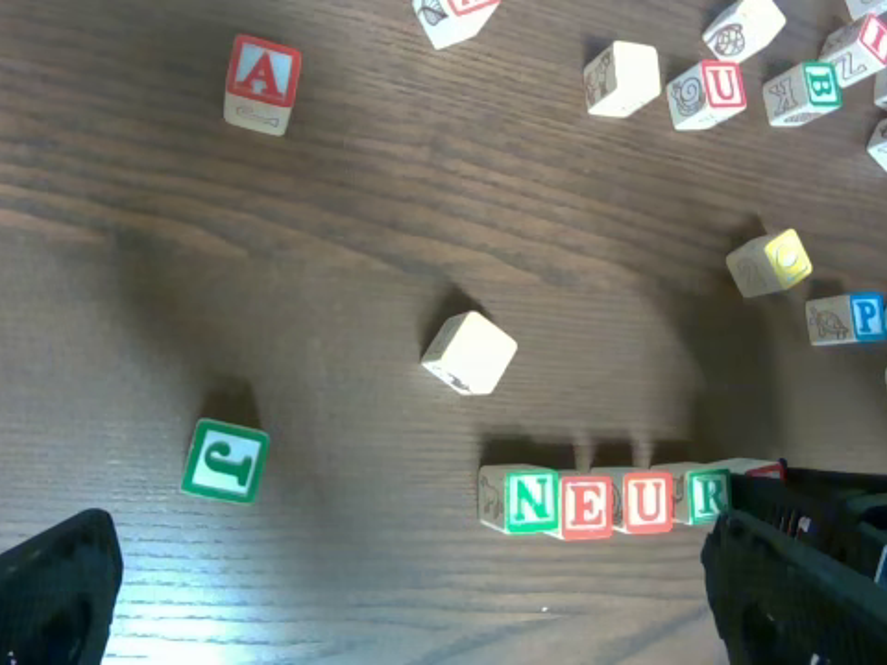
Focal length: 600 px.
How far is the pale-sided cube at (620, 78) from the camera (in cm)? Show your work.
True span ≈ 4.2 cm
Endpoints: (584, 84), (659, 73)
Span in the image = √((659 − 584)² + (84 − 73)²) = 76 px
Distance from the camera = focal length × true span ÷ span in the image = 600 × 4.2 ÷ 76 = 33.2 cm
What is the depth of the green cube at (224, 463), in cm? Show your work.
True span ≈ 3.0 cm
Endpoints: (216, 498), (235, 425)
Span in the image = √((235 − 216)² + (498 − 425)²) = 75 px
Distance from the camera = focal length × true span ÷ span in the image = 600 × 3.0 ÷ 75 = 24.0 cm
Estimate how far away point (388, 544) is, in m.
0.295
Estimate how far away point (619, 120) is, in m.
0.368
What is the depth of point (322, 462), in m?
0.290
